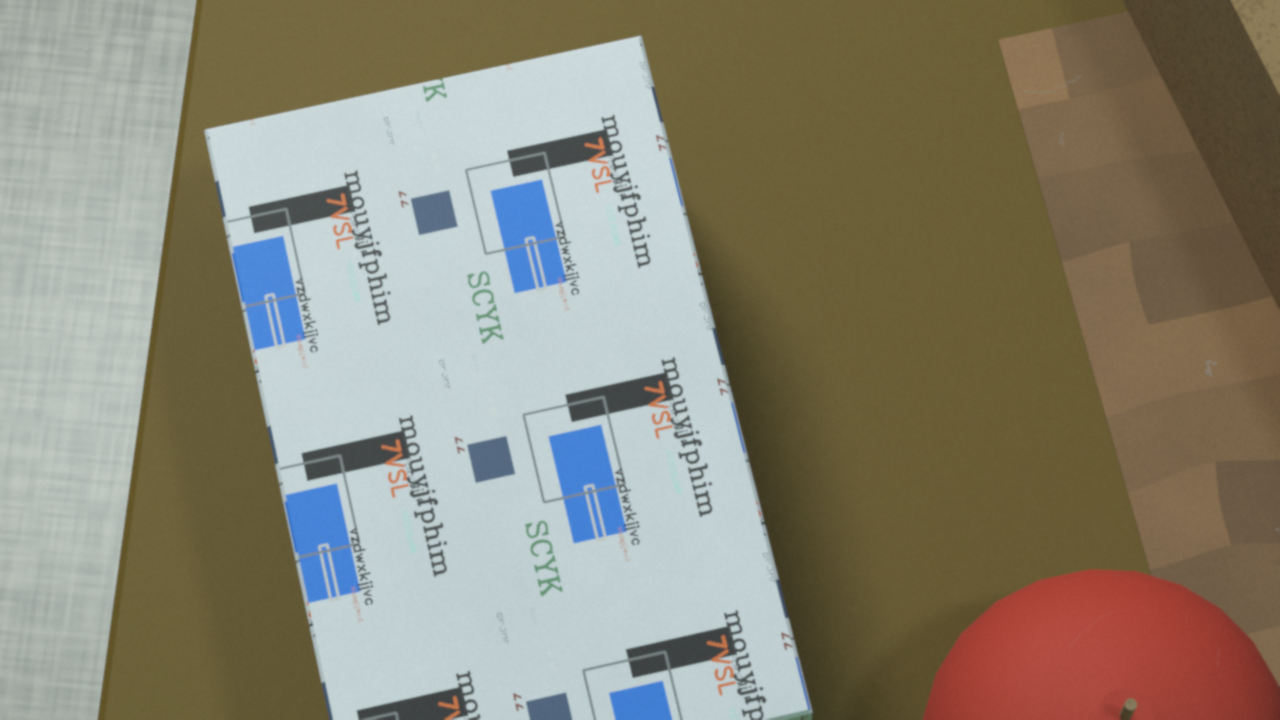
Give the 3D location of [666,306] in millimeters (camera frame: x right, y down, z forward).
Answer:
(6, -12, 851)

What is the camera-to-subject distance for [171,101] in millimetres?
1962

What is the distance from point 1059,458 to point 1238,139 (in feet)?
0.280

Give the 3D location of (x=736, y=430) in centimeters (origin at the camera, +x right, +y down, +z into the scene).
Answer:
(2.1, 1.5, 84.2)

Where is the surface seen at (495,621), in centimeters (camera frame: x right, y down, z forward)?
(-3.1, 5.6, 82.9)

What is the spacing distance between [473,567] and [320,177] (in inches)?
3.79

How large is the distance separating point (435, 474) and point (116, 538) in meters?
1.073

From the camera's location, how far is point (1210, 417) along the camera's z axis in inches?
35.92

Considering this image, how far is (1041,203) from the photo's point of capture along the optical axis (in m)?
0.930

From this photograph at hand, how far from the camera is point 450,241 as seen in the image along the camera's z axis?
0.856 metres

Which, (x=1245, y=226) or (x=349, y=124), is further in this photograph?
(x=1245, y=226)

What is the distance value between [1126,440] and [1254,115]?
84 millimetres

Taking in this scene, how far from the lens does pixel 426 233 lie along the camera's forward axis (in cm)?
85.7

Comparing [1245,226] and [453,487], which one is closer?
[453,487]

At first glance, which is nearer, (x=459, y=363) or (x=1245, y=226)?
(x=459, y=363)

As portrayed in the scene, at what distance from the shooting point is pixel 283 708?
89.1cm

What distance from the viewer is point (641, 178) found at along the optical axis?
861 millimetres

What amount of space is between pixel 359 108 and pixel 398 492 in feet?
0.295

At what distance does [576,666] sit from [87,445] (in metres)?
1.109

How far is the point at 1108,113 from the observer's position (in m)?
0.937

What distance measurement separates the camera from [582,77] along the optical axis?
0.868 metres
